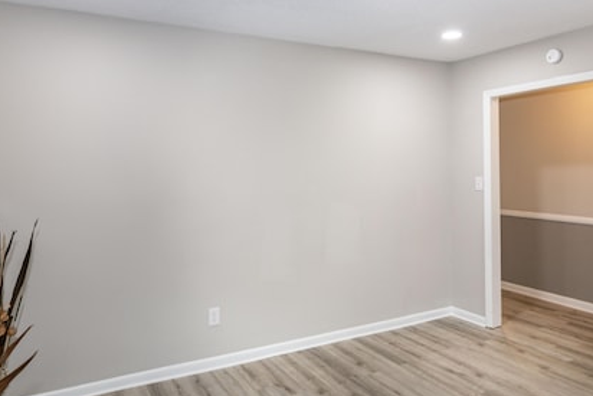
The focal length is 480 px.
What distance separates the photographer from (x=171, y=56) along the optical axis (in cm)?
319

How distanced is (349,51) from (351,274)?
1851 millimetres

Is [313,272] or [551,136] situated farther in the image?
[551,136]

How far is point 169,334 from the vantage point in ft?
10.6

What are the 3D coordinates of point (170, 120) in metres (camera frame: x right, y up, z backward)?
(-0.84, 0.52, -3.20)

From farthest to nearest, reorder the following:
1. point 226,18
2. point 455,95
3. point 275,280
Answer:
point 455,95 > point 275,280 > point 226,18

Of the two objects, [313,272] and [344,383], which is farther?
[313,272]

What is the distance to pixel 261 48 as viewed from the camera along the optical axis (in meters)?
3.51

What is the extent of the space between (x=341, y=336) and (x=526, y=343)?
1463 mm

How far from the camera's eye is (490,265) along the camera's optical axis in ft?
13.6

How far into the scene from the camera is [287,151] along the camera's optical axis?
143 inches

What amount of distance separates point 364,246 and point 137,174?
1.94 metres

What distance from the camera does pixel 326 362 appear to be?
3501 millimetres

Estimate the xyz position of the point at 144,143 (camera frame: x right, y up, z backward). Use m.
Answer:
(-0.99, 0.36, -3.12)

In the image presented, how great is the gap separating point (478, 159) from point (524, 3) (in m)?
1.63

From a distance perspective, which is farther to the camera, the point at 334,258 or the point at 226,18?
the point at 334,258

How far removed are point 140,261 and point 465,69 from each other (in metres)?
3.22

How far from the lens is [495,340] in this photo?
3.86 m

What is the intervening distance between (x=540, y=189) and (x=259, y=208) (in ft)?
10.6

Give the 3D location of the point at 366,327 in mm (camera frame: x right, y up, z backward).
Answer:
(595, -1097, -4051)

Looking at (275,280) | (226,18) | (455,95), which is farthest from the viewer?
(455,95)

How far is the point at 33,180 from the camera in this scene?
2.85 metres

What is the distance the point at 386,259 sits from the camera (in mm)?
4162
